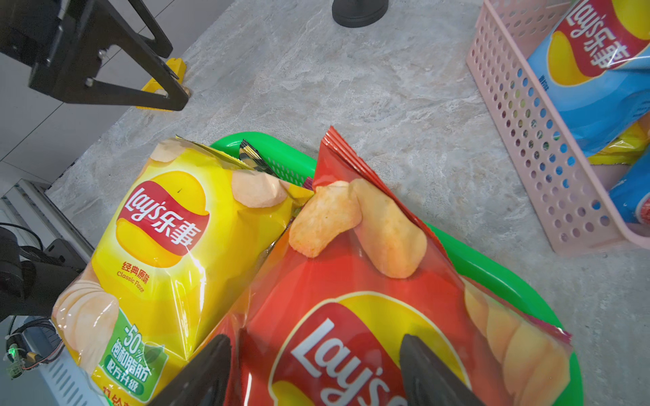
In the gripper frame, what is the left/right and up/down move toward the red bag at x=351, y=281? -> 0.014 m to the right, then 0.021 m up
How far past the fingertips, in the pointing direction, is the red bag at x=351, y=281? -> 0.012 m
